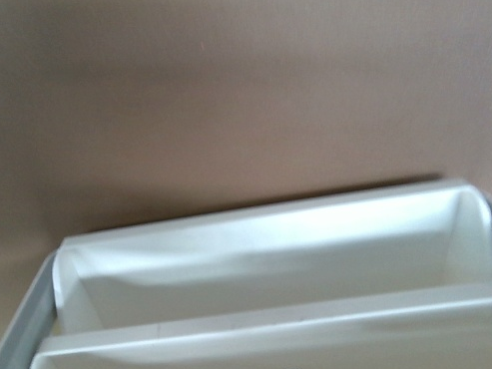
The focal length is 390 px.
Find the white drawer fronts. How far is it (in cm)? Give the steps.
Position in the image: (271, 259)
Opposite edges: (54, 283), (491, 227)
Size in pixels = sqrt((491 - 54)^2 + (283 - 227)^2) = 441 px
True size ≈ 25.6 cm
Depth = focal length * true size / size in pixels = 390 * 25.6 / 441 = 22.6 cm
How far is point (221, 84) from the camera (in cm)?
20.8
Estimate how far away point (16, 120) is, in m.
0.22
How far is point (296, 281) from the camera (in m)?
0.26
